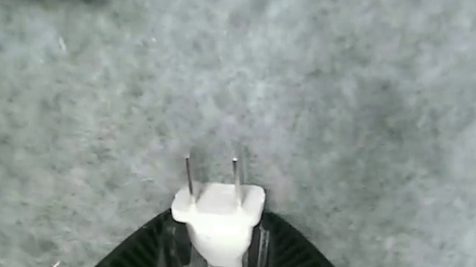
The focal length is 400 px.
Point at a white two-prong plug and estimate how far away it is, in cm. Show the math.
Position in the image: (221, 214)
Endpoints: (172, 214), (252, 236)
Span in the image = √((252 − 172)² + (236 − 214)²) = 83 px
Physical span ≈ 2.2 cm
Distance from the camera = focal length × physical span / span in the image = 400 × 2.2 / 83 = 10.6 cm
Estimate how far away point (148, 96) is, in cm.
10.2
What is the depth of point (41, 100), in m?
0.10
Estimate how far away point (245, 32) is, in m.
0.10
